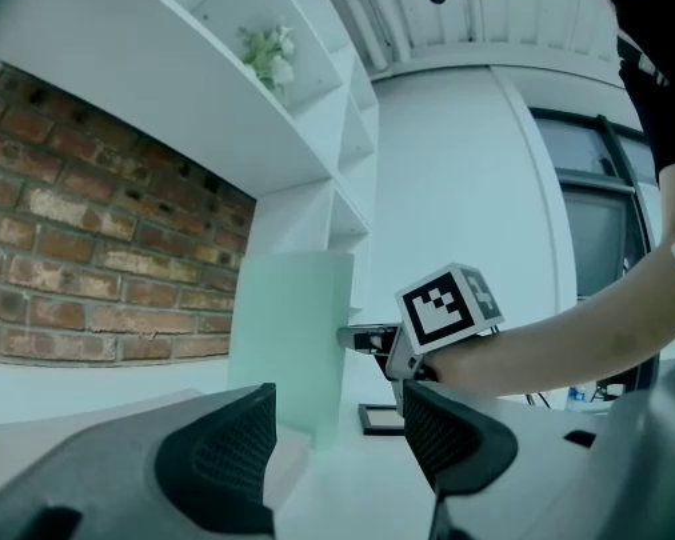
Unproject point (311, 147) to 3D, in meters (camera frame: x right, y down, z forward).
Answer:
(-0.046, -0.219, 0.331)

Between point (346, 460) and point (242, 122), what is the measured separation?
55.0 cm

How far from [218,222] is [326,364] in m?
0.45

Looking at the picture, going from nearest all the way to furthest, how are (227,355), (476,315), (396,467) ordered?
(476,315) → (396,467) → (227,355)

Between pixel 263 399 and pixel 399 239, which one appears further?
pixel 399 239

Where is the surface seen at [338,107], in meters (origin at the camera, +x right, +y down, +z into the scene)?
(0.002, -0.416, 0.443)

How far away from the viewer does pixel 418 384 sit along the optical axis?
0.09m

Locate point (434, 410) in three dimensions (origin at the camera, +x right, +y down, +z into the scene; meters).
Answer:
(0.035, 0.050, 0.059)

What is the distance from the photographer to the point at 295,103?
0.51m

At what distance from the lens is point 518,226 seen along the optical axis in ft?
2.29

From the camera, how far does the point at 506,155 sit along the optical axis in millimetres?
773

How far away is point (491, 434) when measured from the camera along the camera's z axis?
35mm

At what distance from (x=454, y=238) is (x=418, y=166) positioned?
16.97 inches

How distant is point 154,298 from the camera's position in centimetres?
33.5

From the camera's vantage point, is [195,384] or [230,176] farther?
[230,176]

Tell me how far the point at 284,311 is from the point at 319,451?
229 mm

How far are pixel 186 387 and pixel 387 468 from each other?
401 millimetres

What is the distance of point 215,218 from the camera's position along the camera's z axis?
473 millimetres

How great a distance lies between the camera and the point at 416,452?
2.43 inches

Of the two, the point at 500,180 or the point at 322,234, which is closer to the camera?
the point at 322,234

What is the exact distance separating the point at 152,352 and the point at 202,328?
13.1 cm

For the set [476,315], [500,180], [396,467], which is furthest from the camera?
[500,180]

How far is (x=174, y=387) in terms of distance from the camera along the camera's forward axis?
29.2cm
